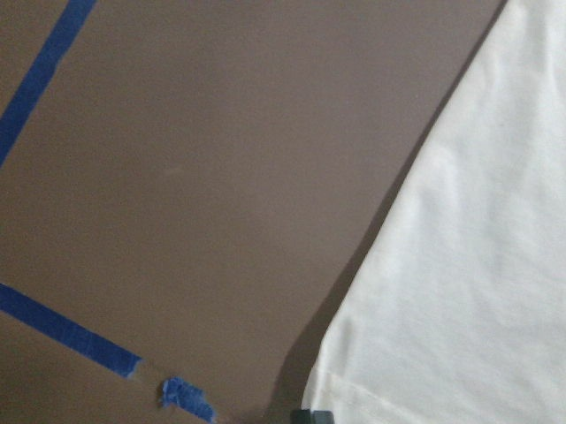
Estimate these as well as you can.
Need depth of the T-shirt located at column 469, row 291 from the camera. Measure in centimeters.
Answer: Around 17 cm.
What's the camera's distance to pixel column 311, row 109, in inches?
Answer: It's 7 in away.
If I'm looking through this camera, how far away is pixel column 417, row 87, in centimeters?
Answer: Approximately 17 cm.
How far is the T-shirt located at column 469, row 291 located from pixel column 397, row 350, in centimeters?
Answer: Close to 4 cm.
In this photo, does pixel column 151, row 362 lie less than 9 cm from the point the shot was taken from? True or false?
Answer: false
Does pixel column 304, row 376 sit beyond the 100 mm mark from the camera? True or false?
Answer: true
